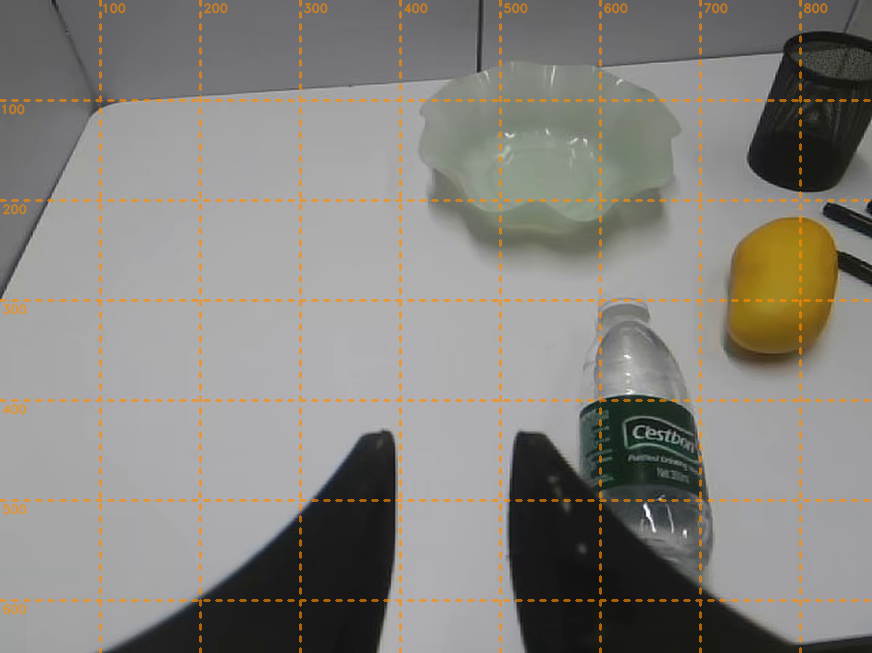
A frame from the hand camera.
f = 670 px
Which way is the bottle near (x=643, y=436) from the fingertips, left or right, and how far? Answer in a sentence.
Compared with the fingertips, the bottle near (x=643, y=436) sits off to the side by 103 mm to the right.
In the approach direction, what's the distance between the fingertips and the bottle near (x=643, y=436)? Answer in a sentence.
The gripper's remaining advance to be level with the bottle near (x=643, y=436) is 196 mm.
